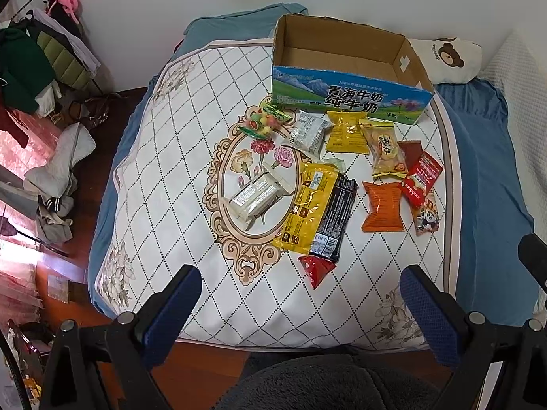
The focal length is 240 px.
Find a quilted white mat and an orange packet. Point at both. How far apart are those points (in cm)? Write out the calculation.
Quilted white mat: at (172, 149), depth ≈ 43.2 cm
Orange packet: at (383, 206), depth ≈ 40.4 cm
Gap across the image ≈ 41.5 cm
Depth gap = 43.2 − 40.4 = 2.8 cm
Total distance = √(gap across the image² + depth gap²) = √(41.5² + 2.8²) = 41.6 cm
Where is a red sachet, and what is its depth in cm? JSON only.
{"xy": [421, 174], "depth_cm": 42.9}
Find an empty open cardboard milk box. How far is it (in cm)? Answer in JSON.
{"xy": [349, 62], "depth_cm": 51.2}
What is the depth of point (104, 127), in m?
1.382
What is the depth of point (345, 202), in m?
0.403
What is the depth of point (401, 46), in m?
0.467
